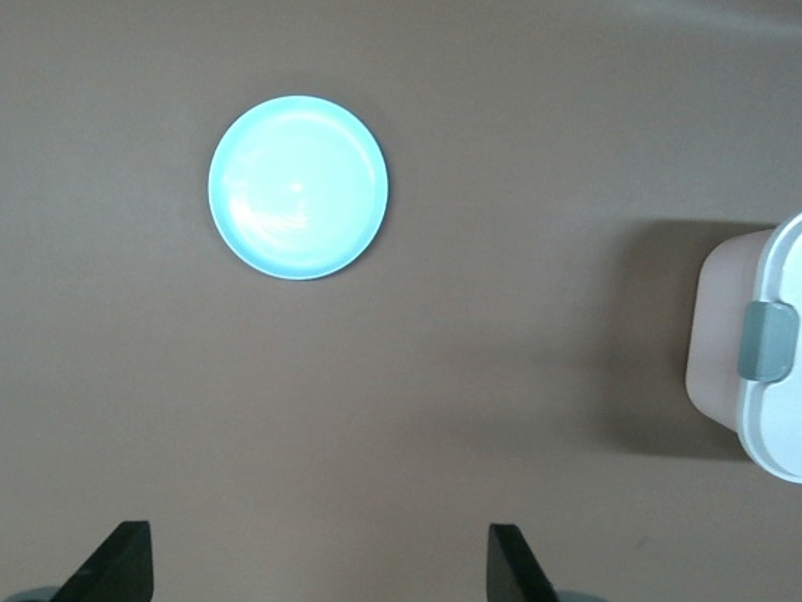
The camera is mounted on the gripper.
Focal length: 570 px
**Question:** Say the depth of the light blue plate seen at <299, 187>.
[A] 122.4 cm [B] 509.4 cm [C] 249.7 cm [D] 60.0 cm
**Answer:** D

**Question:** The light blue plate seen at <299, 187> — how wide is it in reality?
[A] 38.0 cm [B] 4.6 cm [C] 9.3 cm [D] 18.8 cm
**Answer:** D

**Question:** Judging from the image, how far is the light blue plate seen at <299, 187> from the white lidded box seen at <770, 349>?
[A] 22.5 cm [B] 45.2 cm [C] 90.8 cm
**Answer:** B

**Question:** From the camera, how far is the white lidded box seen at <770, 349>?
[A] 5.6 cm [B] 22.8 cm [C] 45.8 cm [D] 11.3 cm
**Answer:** C

